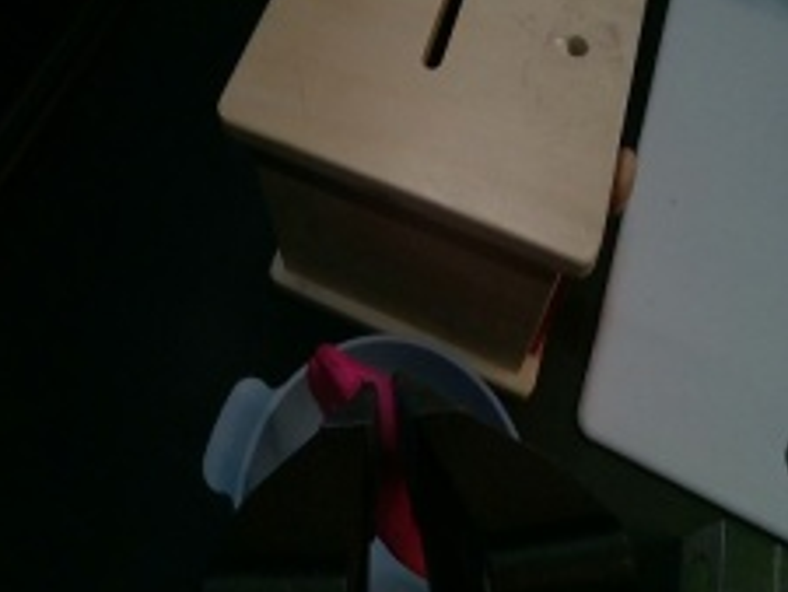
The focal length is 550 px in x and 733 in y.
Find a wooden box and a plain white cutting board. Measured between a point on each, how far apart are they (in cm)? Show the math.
Wooden box: pixel (432, 89), depth ~ 23.7 cm
Plain white cutting board: pixel (705, 362), depth ~ 30.5 cm
Difference in the image plane ~ 18.6 cm
Depth difference = 30.5 - 23.7 = 6.8 cm
Straight-line distance = sqrt(difference in the image plane**2 + depth difference**2) = sqrt(18.6**2 + 6.8**2) = 19.8 cm
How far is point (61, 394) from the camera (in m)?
0.320
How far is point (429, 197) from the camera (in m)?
0.218
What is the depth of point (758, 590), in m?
0.233
